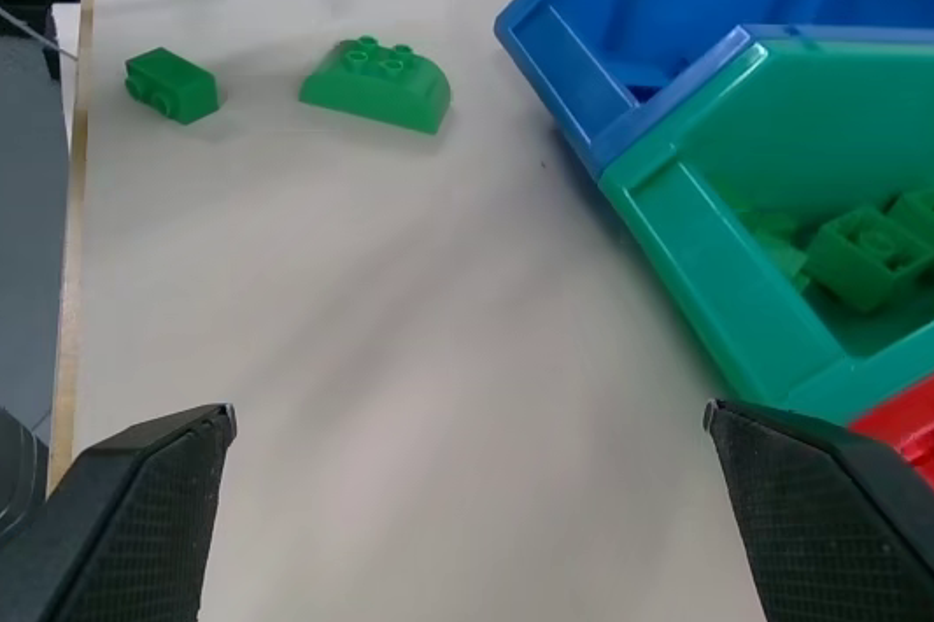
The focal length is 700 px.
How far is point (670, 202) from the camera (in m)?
0.231
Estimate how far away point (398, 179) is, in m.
0.284
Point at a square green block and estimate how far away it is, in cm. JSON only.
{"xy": [169, 84], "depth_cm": 27.3}
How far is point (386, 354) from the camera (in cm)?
22.4
